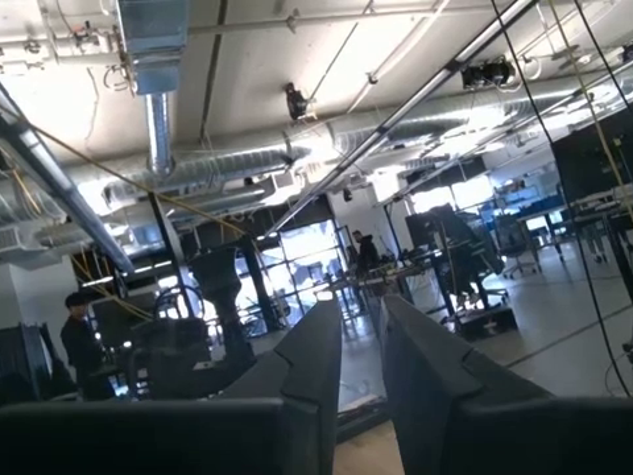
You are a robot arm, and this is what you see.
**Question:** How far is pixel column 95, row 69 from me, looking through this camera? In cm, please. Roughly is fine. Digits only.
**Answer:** 299

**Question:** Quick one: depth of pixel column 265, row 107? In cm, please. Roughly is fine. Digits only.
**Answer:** 434

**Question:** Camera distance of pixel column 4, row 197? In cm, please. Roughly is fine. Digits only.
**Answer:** 391

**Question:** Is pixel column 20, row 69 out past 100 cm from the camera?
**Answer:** yes

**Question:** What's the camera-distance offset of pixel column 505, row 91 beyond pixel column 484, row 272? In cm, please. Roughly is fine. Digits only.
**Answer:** 85

